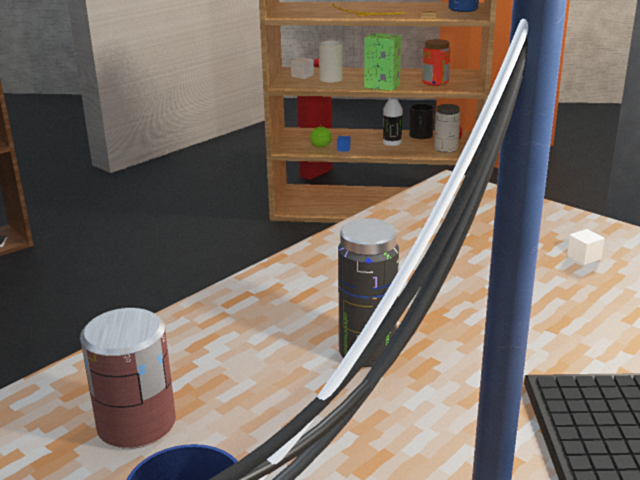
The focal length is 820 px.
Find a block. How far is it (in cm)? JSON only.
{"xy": [585, 246], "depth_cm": 103.7}
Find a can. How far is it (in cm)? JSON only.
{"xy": [129, 377], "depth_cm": 71.3}
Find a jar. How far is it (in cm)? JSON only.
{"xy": [364, 277], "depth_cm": 80.4}
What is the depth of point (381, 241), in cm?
79.2
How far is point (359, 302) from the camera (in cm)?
81.8
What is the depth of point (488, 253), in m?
1.079
